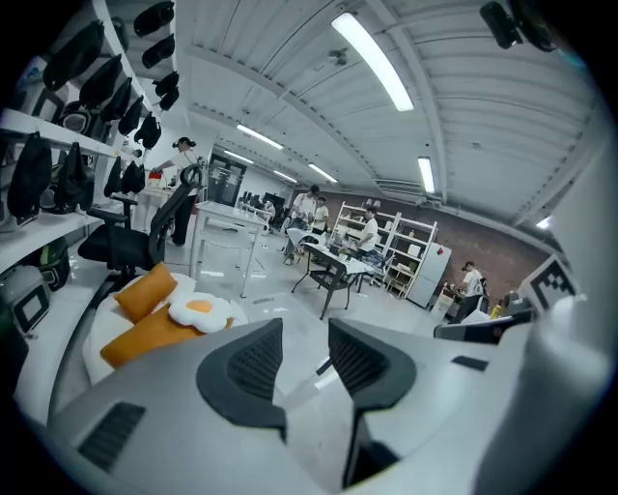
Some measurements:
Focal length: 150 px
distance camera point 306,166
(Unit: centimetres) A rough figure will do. 492 centimetres
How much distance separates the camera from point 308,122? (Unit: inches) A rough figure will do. 98 inches
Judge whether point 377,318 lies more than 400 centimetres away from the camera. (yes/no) no
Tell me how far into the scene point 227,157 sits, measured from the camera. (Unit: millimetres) 4601 millimetres
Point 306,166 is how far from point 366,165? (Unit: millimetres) 2335 millimetres
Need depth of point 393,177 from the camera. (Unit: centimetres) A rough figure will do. 347 centimetres
